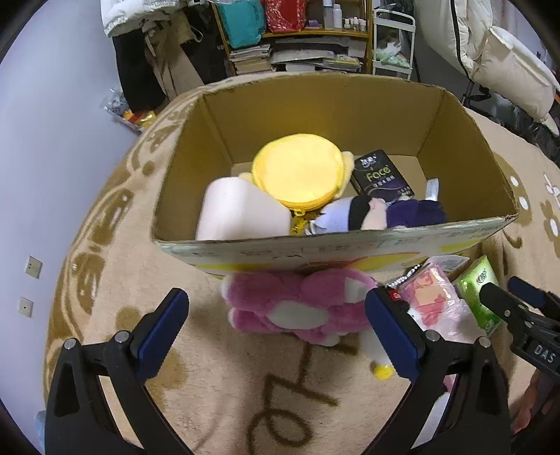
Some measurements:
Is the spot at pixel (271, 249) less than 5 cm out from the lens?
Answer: no
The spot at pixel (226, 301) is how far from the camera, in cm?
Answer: 14.1 cm
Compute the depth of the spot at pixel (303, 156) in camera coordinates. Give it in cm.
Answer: 19.0 cm
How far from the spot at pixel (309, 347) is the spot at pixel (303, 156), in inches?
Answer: 6.7 in
